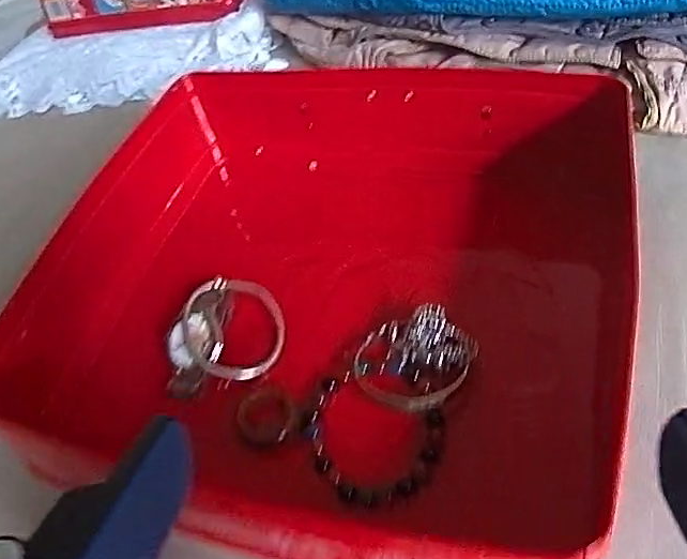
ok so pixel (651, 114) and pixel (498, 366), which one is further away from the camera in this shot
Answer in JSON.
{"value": "pixel (651, 114)"}
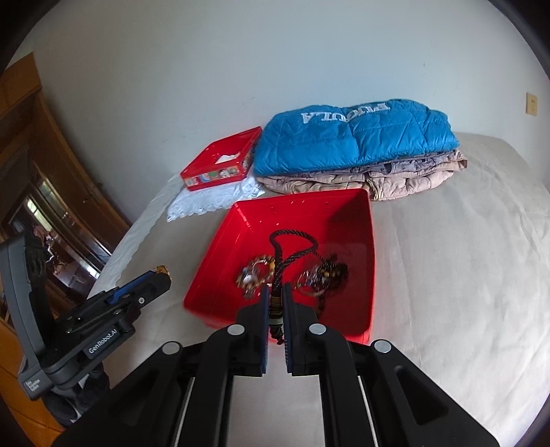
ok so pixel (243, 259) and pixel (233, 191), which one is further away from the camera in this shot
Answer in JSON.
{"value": "pixel (233, 191)"}
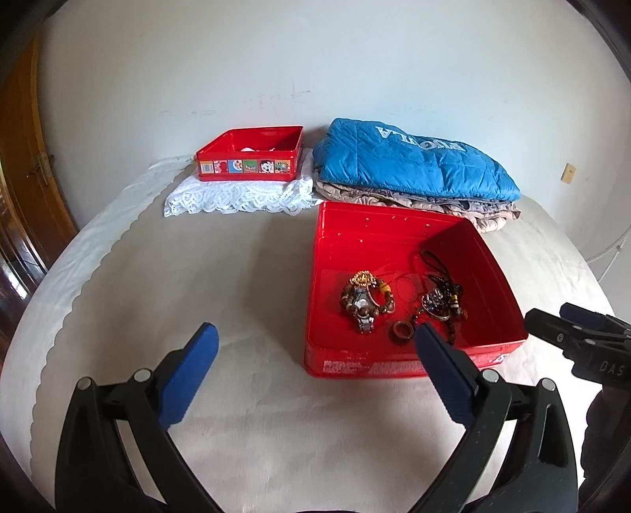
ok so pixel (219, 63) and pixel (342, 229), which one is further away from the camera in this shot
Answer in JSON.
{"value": "pixel (219, 63)"}
